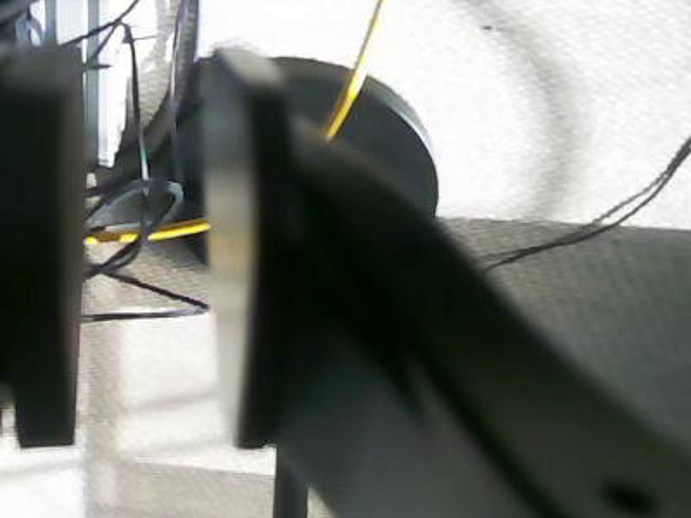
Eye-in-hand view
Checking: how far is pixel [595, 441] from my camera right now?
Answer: 6.8 cm
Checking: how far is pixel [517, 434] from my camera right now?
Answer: 6.7 cm
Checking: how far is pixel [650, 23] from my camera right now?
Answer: 77.6 cm
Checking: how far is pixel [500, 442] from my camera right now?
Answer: 6.7 cm
